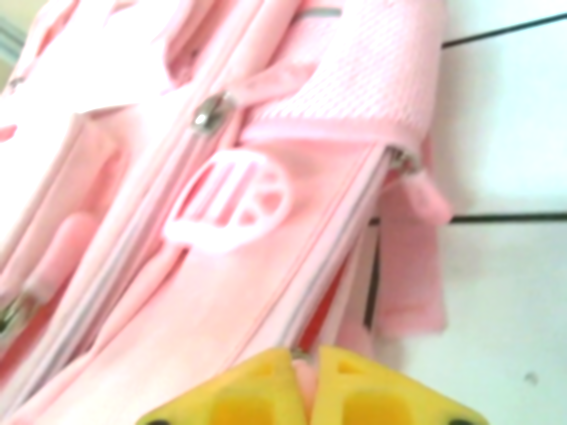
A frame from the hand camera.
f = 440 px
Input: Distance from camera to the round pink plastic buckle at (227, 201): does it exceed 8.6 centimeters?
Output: Yep
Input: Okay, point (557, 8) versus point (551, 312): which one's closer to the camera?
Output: Point (551, 312)
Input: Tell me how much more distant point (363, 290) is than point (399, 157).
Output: 5.7 centimeters
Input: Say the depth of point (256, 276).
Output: 12.0 centimeters
